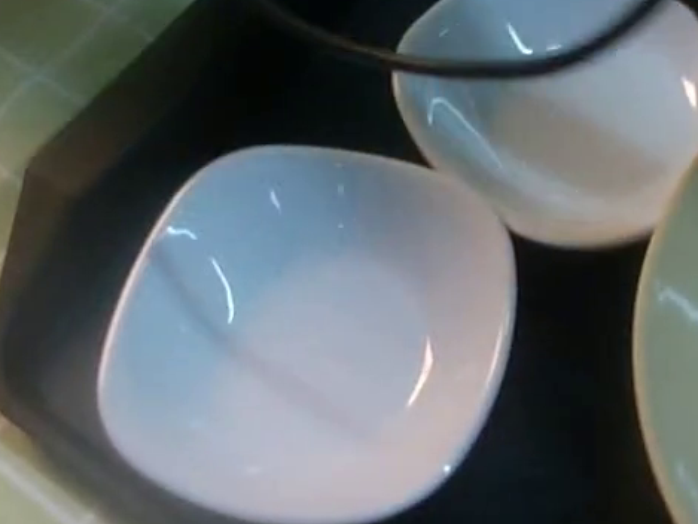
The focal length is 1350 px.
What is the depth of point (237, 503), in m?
0.401
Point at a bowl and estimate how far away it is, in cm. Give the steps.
Pixel: (308, 335)
Edges: (123, 294), (498, 382)
Apparent size = sqrt((498 - 123)**2 + (382 - 294)**2) = 385 px
True size ~ 12.7 cm
Distance from the camera = focal length * true size / apparent size = 1350 * 12.7 / 385 = 44.5 cm
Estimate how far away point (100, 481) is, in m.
0.433
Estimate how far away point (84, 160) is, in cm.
47.3
